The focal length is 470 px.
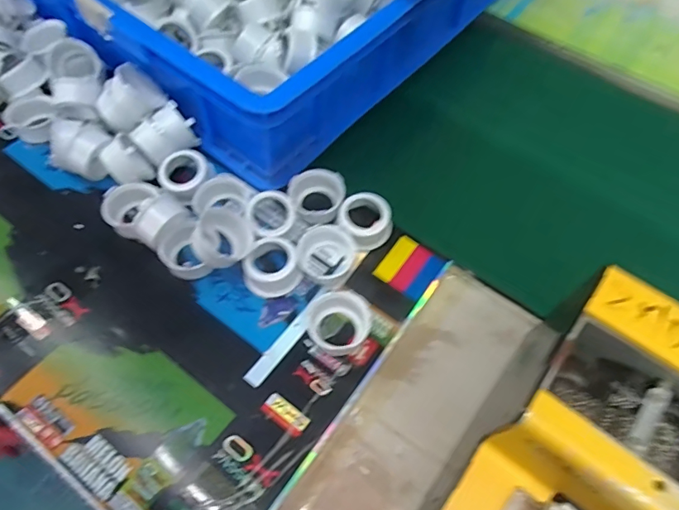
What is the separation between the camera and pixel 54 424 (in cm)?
36.6

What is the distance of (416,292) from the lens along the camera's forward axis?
45.0 cm

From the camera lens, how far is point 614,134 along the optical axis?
2.114 feet

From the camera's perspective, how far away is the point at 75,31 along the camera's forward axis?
21.32 inches

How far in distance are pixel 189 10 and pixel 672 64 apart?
622 millimetres

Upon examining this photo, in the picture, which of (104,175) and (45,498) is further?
(45,498)

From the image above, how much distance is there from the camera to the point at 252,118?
1.367ft

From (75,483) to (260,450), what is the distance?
0.137m

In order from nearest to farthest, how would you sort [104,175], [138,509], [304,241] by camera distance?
[138,509]
[304,241]
[104,175]

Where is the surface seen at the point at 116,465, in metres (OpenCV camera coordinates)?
(-0.169, 0.159, 0.353)

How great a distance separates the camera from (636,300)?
11.52 inches

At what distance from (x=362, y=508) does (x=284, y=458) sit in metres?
0.069

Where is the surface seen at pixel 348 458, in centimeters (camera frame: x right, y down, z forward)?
(0.7, 16.1, 37.6)

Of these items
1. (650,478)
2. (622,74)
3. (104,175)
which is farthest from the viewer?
(622,74)

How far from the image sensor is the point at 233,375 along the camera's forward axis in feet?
1.319

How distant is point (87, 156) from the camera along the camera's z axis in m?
0.467

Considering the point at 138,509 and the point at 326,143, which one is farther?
the point at 326,143

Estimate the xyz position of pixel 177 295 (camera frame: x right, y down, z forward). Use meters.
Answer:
(-0.151, 0.037, 0.437)

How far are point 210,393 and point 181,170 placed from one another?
0.786ft

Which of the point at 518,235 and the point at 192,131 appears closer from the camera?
the point at 192,131

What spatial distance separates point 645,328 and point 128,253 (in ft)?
1.404

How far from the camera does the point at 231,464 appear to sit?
1.192 feet

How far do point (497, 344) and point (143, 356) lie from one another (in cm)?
31.0
